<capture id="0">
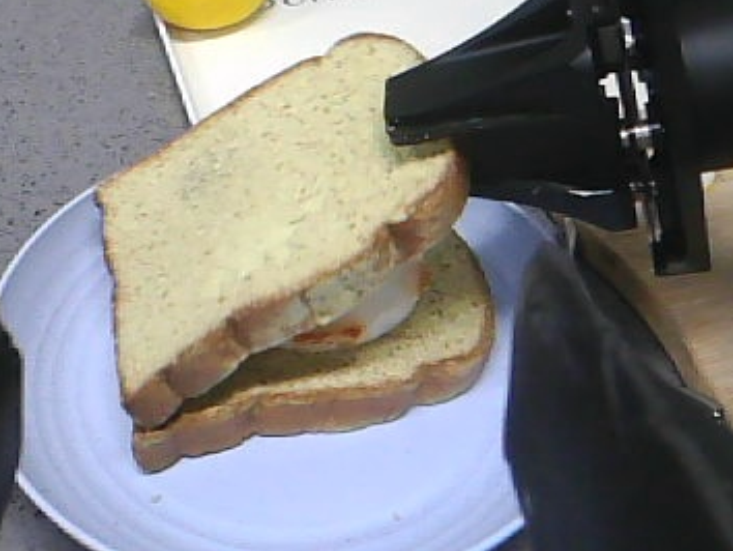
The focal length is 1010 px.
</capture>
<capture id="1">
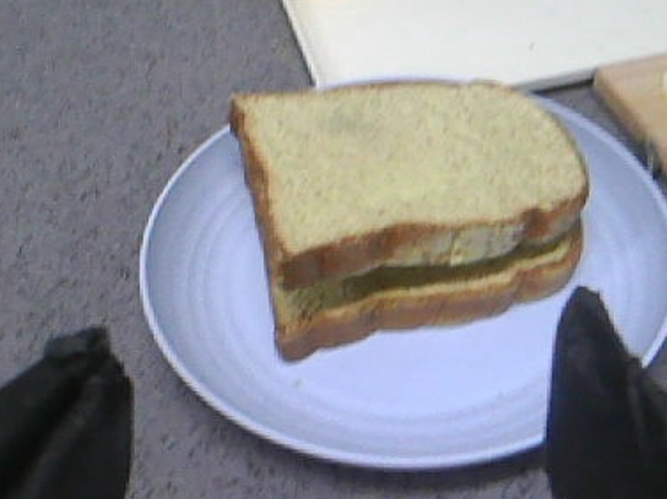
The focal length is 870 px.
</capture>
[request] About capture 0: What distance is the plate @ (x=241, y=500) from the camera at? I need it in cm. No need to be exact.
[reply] 35 cm
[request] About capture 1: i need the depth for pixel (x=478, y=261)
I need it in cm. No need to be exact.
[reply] 36 cm
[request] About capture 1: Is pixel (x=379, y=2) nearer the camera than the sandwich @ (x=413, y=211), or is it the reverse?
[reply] the sandwich @ (x=413, y=211)
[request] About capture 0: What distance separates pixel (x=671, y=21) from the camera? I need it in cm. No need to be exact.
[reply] 28 cm
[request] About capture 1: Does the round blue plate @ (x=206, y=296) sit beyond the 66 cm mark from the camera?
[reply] no
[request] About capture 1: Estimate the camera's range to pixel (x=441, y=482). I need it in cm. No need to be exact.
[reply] 32 cm
